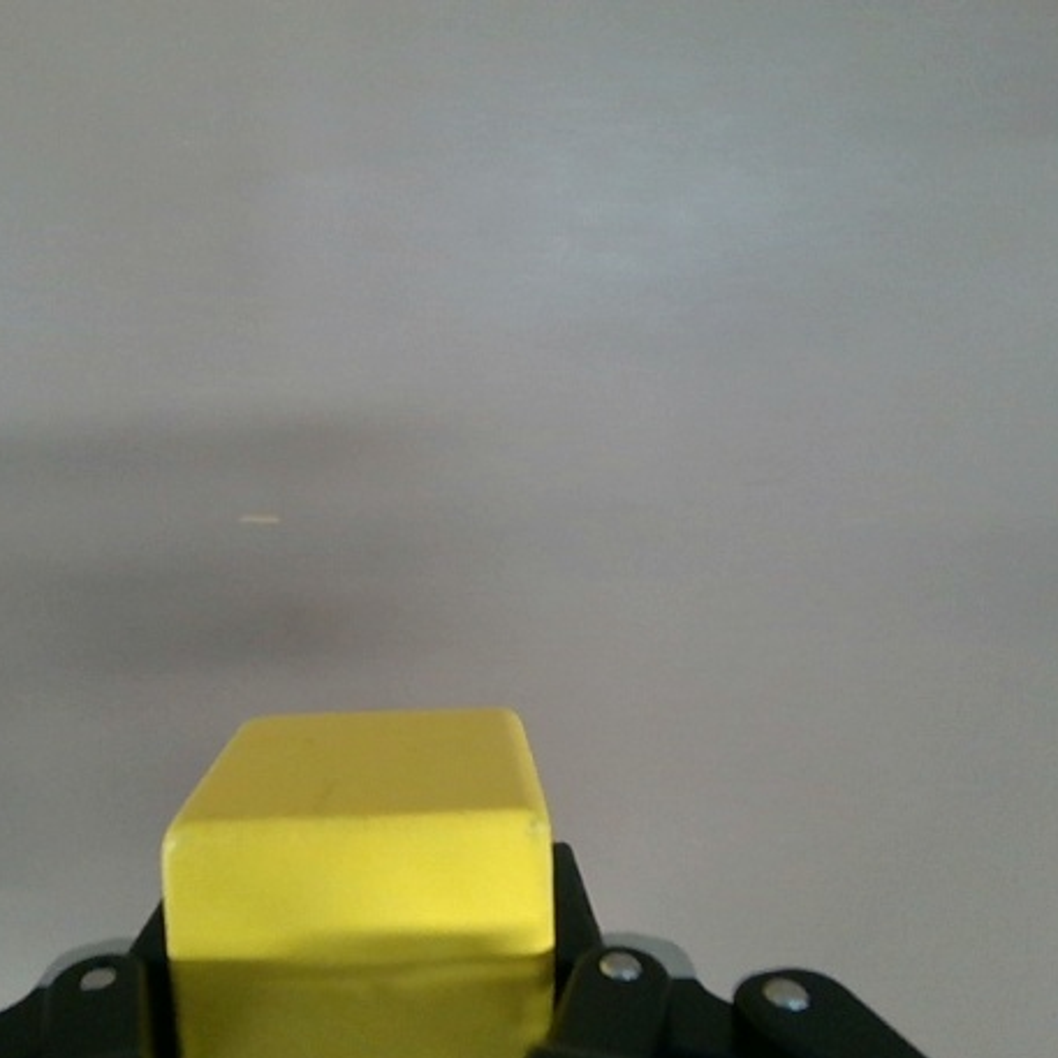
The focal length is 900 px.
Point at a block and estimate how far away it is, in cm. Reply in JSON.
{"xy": [359, 857], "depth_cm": 11.8}
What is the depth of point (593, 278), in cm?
43.1
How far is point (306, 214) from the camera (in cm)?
42.7
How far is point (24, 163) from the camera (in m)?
0.425
